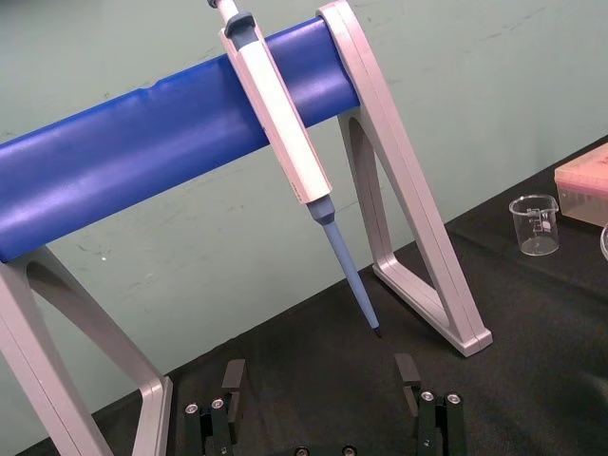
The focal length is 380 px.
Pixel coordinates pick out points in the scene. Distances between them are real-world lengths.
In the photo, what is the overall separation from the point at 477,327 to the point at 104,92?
0.592m

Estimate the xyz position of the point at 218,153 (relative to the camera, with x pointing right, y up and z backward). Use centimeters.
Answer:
(-6.1, 5.2, -26.0)

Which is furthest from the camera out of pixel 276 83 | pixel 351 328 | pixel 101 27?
pixel 101 27

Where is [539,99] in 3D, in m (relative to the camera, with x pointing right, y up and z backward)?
(0.497, 0.277, -0.801)

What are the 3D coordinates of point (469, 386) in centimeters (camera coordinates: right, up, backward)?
(10.7, -10.4, -24.6)

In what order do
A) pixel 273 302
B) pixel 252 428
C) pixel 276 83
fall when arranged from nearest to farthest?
pixel 276 83
pixel 252 428
pixel 273 302

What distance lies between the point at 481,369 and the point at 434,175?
0.566 metres

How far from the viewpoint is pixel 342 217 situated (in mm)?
719

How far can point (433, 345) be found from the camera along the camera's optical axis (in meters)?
0.292

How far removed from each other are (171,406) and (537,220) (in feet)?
1.221

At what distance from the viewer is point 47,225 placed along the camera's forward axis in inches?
9.66

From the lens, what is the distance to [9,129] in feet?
1.783

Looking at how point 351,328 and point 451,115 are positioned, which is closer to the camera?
point 351,328

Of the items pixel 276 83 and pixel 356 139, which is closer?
pixel 276 83

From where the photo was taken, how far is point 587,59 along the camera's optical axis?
0.806 metres

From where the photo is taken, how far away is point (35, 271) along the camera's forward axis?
0.907ft

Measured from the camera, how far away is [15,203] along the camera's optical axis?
0.799 feet

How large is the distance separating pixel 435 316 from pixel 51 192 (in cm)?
29.2

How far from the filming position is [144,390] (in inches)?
14.59

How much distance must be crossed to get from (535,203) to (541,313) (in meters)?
0.094

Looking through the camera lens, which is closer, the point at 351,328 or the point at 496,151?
the point at 351,328

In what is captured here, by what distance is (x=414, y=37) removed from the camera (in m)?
0.677

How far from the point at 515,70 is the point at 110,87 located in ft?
2.490
